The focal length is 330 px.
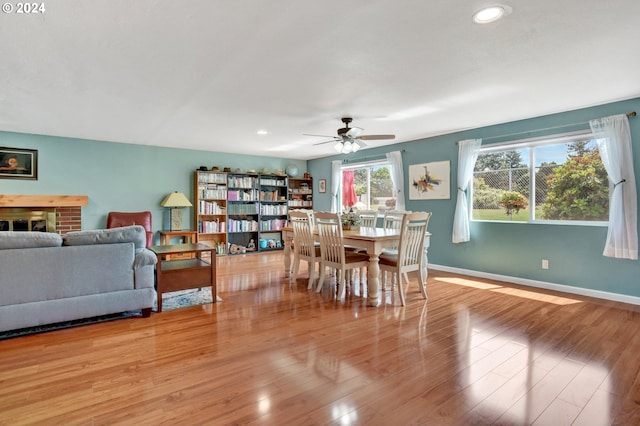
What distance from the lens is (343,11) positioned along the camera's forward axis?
1.95 m

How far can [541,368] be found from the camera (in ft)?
7.02

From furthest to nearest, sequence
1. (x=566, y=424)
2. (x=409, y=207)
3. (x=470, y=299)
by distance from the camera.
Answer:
(x=409, y=207)
(x=470, y=299)
(x=566, y=424)

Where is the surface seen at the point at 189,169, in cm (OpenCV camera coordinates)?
(-270, -90, 675)

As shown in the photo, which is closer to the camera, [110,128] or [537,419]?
[537,419]

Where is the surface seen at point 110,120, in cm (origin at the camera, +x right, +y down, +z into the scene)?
(-285, -126, 445)

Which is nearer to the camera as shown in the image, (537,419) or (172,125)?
(537,419)

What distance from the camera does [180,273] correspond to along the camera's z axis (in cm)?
335

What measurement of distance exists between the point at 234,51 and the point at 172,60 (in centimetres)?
56

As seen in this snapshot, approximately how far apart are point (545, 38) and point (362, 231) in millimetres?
2513

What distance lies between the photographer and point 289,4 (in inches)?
74.4

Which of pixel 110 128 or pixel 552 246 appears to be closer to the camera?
pixel 552 246

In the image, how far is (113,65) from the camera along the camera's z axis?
271cm

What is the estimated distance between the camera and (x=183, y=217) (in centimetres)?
664

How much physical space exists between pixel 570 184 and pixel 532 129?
33.2 inches

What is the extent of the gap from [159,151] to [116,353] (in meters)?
4.94

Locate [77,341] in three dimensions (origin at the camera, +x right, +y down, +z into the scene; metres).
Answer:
(-1.89, 1.00, 2.55)

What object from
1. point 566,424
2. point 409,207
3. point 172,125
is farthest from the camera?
point 409,207

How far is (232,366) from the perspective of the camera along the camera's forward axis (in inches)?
84.6

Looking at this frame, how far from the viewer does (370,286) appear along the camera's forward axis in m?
3.50

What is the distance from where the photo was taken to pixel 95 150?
5777 millimetres

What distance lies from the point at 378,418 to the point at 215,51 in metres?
2.64

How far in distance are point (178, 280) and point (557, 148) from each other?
4786mm
